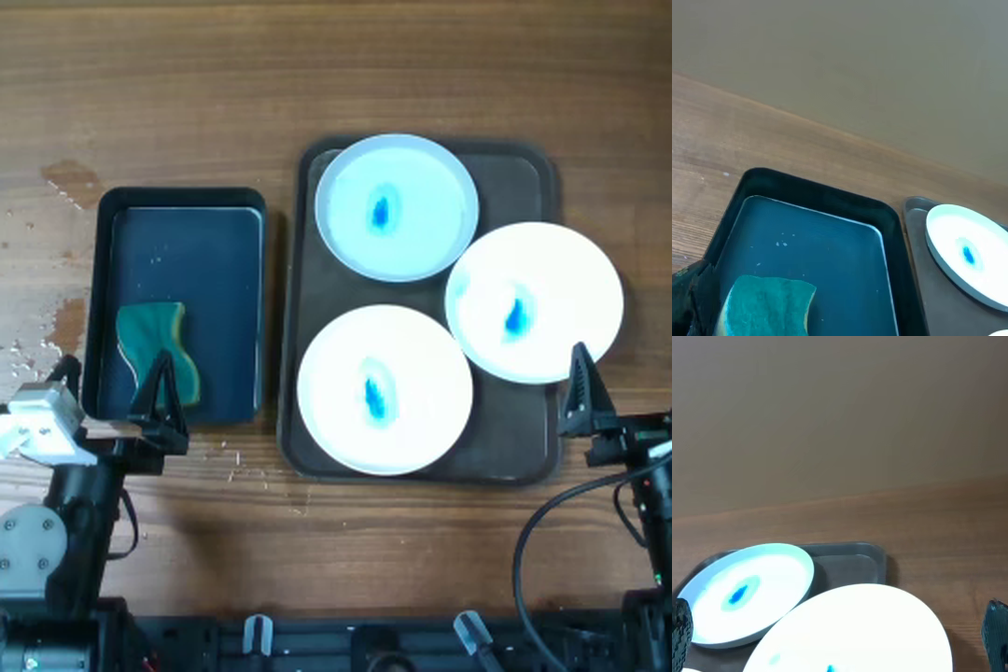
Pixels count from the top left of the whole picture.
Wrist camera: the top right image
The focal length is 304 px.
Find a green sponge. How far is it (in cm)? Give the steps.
Pixel: (765, 305)
Opposite edges: (724, 304), (808, 311)
Apparent span = √((808 − 724)² + (311 − 304)²) = 84 px
Real span ≈ 6.2 cm
Depth = focal length × real span ÷ apparent span = 304 × 6.2 ÷ 84 = 22.4 cm
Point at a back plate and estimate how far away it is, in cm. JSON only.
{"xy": [970, 254], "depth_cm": 44.0}
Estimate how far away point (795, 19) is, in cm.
50.4
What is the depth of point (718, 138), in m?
0.427
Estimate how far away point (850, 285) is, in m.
0.311
